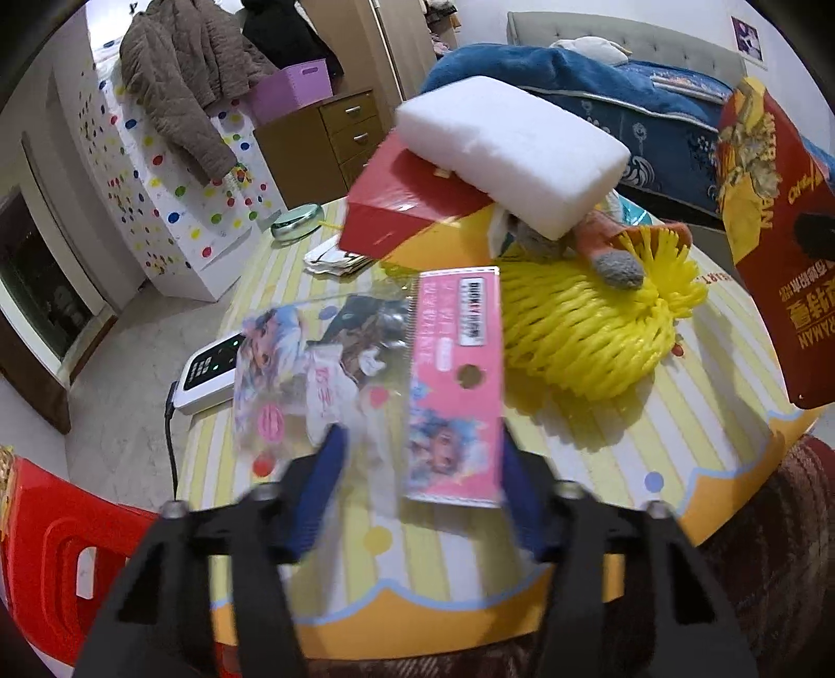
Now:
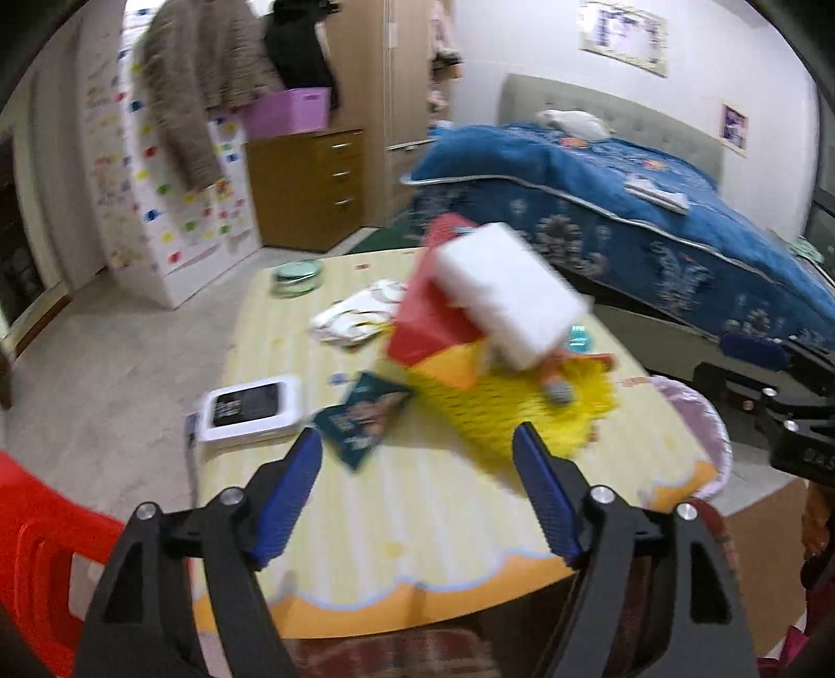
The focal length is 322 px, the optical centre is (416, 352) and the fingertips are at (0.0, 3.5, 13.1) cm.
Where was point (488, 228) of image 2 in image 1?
[471, 80]
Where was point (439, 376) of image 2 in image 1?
[424, 263]
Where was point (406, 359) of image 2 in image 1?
[372, 249]
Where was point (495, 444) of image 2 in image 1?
[529, 363]
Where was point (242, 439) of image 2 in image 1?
[214, 398]
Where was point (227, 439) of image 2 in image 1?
[199, 401]
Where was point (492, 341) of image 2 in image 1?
[498, 205]
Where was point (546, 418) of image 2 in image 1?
[602, 311]
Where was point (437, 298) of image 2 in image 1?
[418, 170]
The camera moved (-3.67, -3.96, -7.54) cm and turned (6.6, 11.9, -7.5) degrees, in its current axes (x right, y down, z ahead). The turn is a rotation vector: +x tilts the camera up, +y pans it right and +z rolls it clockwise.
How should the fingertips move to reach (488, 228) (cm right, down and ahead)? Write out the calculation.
Same point in image 1: (471, 80)
Lens distortion: too large to triangulate
Estimated depth ≈ 23.0 cm
Right of the camera ≈ 5.5 cm
Down from the camera ≈ -9.5 cm
Offset = (right, down, depth) − fingertips = (5.5, -9.5, 23.0) − (0.0, 3.5, 13.1) = (5.5, -13.0, 9.9) cm
Between the fingers? no
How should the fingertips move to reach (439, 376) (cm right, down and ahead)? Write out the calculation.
Same point in image 1: (424, 263)
Lens distortion: small
Without the rotation = (424, 263) rotated by (-6.6, -11.9, 7.5) degrees = (366, 298)
Disparity in y = 298 − 376 = -78 px
Pixels from centre = 298 − 352 = -54 px
Depth = (focal length × move down − pixels from centre × move ahead) ÷ disparity = (322 × (-3.96) − (-54) × (-7.54)) ÷ (-78) = (-1275.12 − 407.16) ÷ (-78) = -1682.28 ÷ (-78) = 21.6 cm
Right of the camera = (x − centre x) × depth ÷ focal length = (439 − 416) × 21.6 ÷ 322 = 1.5 cm
Down from the camera = (y − centre y) × depth ÷ focal length = (376 − 352) × 21.6 ÷ 322 = 1.6 cm
Offset = (right, down, depth) − fingertips = (1.5, 1.6, 21.6) − (0.0, 3.5, 13.1) = (1.5, -1.9, 8.5) cm
Between the fingers? no
